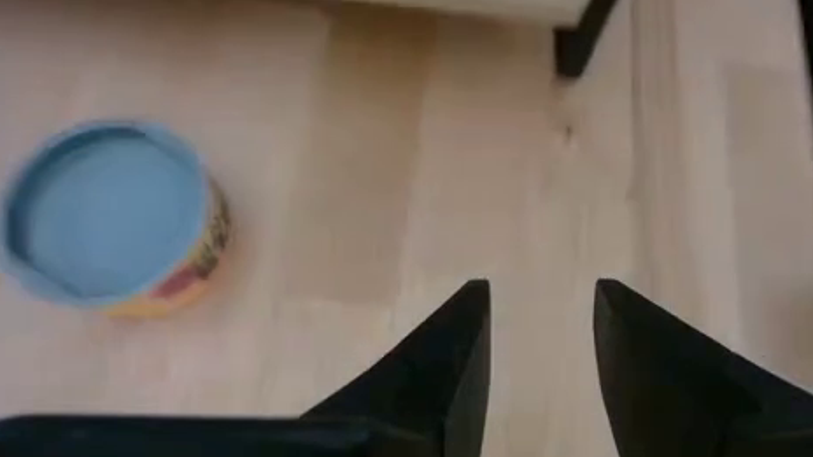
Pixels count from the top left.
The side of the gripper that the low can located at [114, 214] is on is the left.
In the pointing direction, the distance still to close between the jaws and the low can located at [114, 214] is 3.2 in.
